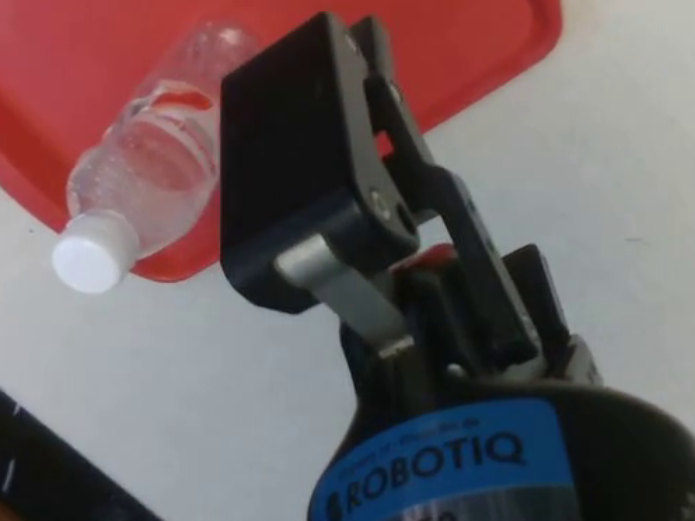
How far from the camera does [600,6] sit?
1.646ft

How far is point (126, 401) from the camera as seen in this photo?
75.2 cm

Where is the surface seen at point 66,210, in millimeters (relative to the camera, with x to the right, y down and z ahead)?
(-199, -35, 603)

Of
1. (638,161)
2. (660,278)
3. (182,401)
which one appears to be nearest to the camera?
(638,161)

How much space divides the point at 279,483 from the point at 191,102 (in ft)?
1.520

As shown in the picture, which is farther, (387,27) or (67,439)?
(67,439)

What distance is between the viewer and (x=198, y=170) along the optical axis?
41.0cm

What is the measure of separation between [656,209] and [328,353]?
0.887ft

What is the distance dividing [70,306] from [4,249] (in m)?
0.067

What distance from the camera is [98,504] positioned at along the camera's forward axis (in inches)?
79.89

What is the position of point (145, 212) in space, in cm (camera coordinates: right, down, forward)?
(-9.2, -2.2, 38.5)

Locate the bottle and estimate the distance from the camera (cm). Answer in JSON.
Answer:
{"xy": [157, 160], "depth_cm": 39.5}

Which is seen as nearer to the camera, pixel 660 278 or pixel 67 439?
pixel 660 278

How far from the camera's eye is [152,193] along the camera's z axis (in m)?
0.389

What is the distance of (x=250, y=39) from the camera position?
0.530 metres

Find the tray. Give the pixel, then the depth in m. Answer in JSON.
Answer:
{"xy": [53, 6], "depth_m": 0.542}

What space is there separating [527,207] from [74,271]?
0.327 m

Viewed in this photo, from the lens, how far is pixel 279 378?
27.96 inches

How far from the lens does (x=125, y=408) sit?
2.485ft
